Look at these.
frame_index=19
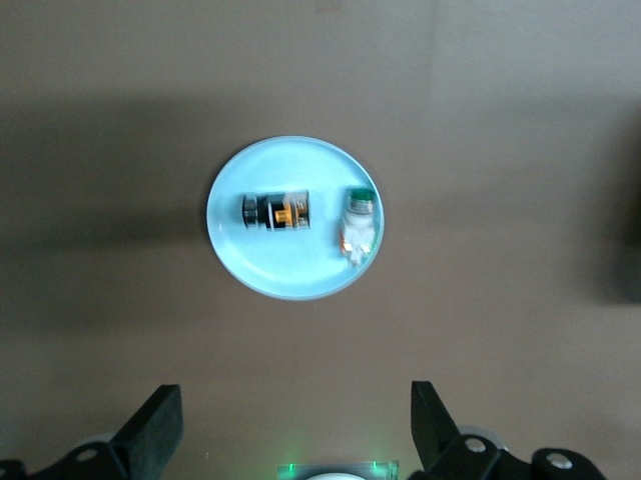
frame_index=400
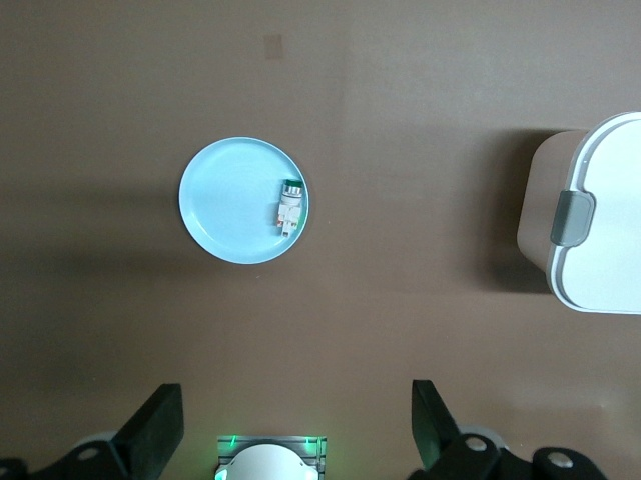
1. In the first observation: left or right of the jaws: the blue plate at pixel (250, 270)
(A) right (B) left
B
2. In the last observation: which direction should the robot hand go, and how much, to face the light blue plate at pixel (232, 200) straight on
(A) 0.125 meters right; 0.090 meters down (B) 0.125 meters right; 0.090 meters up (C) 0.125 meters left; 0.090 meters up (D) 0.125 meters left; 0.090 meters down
C
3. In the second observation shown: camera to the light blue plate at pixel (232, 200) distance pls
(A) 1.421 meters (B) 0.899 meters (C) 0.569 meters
C
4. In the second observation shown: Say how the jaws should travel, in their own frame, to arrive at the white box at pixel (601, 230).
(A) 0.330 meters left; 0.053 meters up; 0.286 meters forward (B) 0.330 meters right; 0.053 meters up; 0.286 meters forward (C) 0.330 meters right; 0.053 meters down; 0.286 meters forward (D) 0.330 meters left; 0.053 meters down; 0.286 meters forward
B
